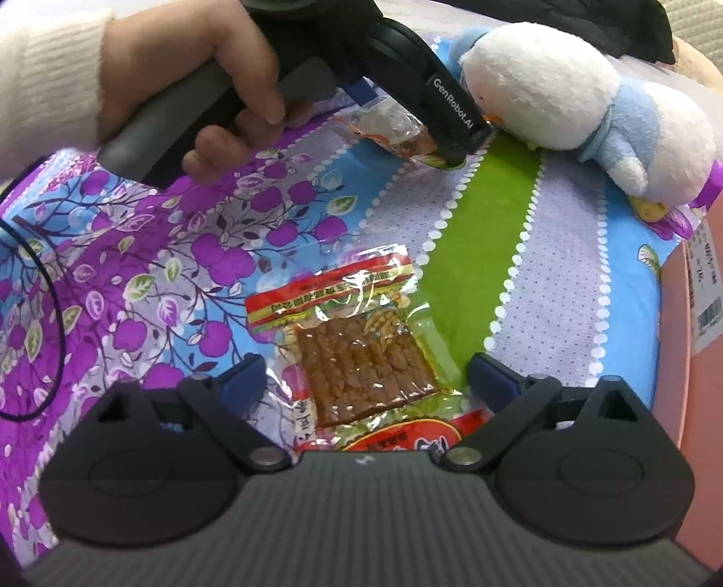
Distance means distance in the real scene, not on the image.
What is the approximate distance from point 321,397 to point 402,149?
0.17 m

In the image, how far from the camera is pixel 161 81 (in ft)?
0.34

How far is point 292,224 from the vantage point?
19.9 centimetres

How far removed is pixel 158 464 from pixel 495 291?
6.38 inches

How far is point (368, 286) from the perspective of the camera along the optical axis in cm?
17.3

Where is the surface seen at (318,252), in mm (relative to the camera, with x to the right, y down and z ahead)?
(-28, -16, 189)

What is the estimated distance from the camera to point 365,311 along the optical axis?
16.5 cm

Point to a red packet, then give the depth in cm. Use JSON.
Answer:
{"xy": [406, 440], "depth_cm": 12.4}

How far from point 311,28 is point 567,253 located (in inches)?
7.30

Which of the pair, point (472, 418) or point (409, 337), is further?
point (409, 337)

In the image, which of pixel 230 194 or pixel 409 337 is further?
pixel 230 194

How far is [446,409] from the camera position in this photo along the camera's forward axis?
0.434 feet

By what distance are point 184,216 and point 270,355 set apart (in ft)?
0.39

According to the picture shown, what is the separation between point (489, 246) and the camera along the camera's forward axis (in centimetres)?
18.3

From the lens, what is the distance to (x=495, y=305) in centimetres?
16.2

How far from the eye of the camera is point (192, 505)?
3.9cm

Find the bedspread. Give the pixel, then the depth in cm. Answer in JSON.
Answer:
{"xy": [149, 252], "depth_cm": 17.7}

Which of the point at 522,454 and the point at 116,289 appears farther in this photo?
the point at 116,289

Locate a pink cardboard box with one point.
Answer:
(697,361)

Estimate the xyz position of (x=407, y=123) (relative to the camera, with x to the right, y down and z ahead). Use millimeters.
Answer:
(27, -108, 212)
